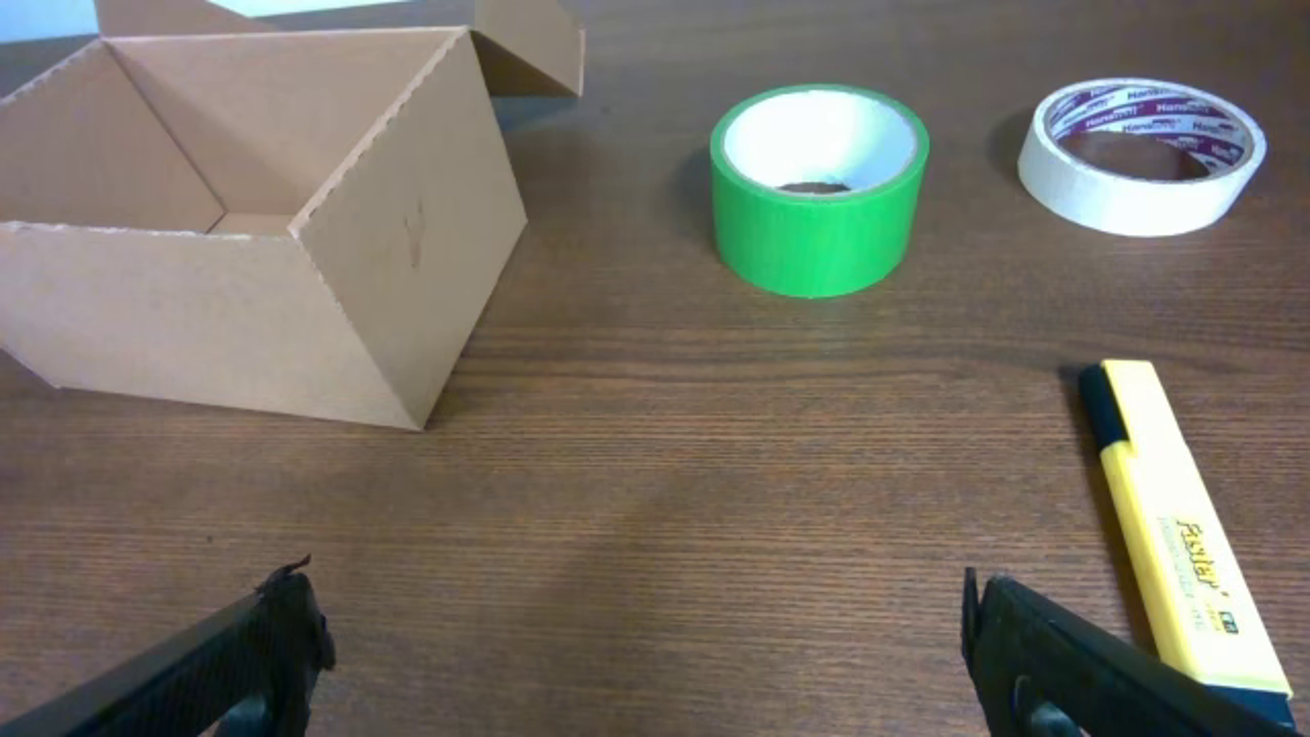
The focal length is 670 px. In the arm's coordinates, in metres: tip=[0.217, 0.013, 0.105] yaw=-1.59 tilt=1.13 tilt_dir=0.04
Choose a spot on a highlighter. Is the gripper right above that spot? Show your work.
Highlighter: at (1177, 543)
Going straight down, the gripper lands: below the picture
Error right in the picture ≈ 0.144 m
Error up in the picture ≈ 0.051 m
Picture right, in the arm's axes = (cos(yaw), sin(yaw)) = (cos(-1.59), sin(-1.59)) = (-0.019, -1.000)
Picture up, in the arm's axes = (-sin(yaw), cos(yaw)) = (1.000, -0.019)
Move = error right × picture right + error up × picture up = 0.144 × (-0.019, -1.000) + 0.051 × (1.000, -0.019) = (0.048, -0.145) m
Goal = tip + move = (0.217, 0.013) + (0.048, -0.145) = (0.265, -0.132) m
Distance to move = √(0.048² + (-0.145)²) = 0.153 m
Lined up (within 0.02 m)? 0.153 ≥ 0.02, so no
